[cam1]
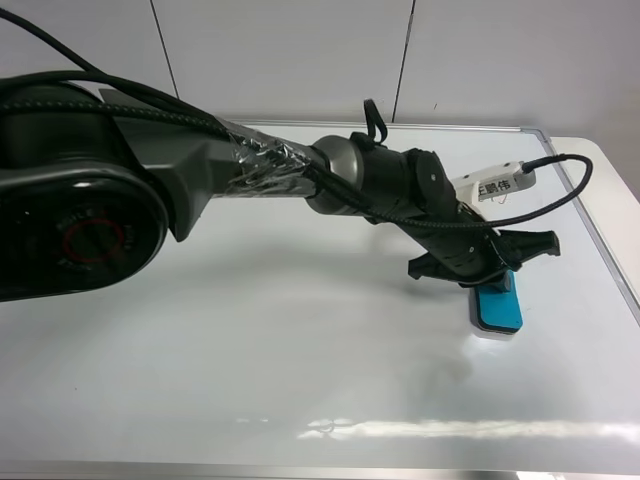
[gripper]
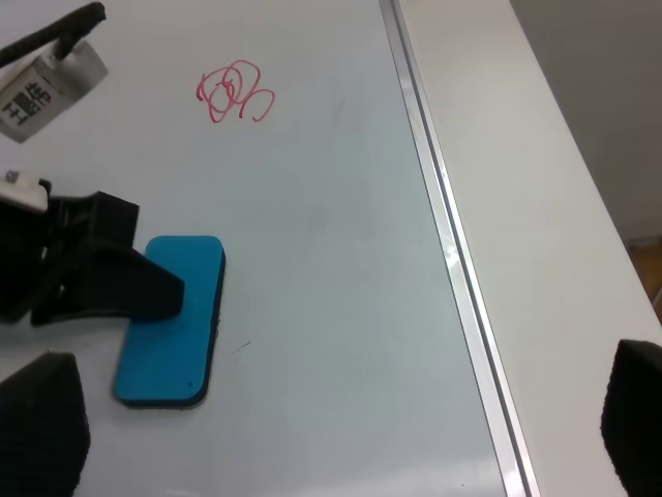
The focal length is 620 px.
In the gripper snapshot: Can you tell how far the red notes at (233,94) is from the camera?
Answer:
Roughly 57.1 cm from the viewpoint.
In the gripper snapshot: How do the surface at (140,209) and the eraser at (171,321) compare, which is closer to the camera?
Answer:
Closer: the eraser at (171,321)
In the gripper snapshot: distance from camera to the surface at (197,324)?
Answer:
I'd say 40.3 cm.
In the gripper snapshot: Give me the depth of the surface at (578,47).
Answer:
That's 91.8 cm.
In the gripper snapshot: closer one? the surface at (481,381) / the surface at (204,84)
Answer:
Pretty sure it's the surface at (481,381).
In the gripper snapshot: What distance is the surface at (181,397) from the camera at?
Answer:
37.4 cm.
